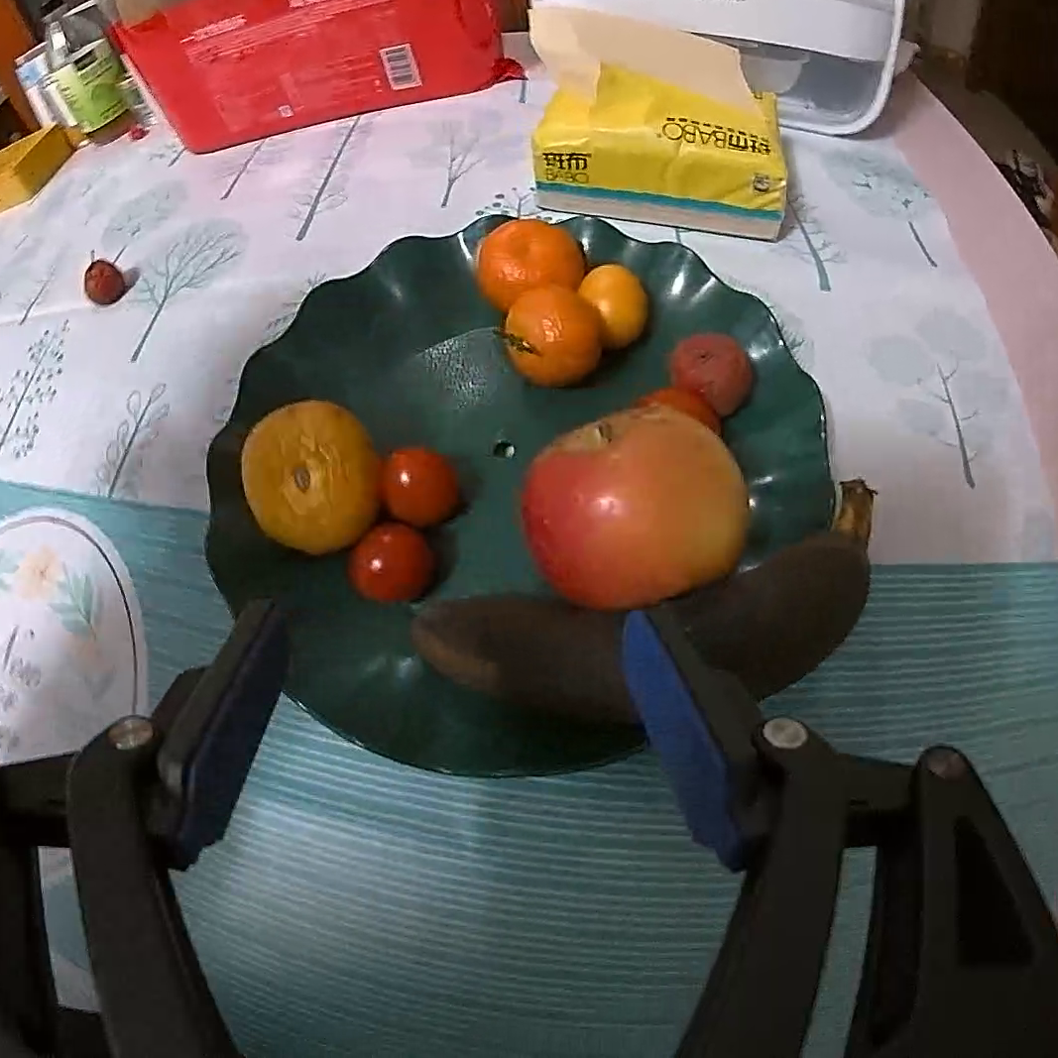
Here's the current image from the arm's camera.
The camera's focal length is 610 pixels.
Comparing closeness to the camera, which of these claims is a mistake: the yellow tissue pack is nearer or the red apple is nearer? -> The yellow tissue pack is nearer
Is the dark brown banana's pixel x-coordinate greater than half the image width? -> Yes
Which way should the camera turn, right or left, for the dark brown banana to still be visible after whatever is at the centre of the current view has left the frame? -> Right
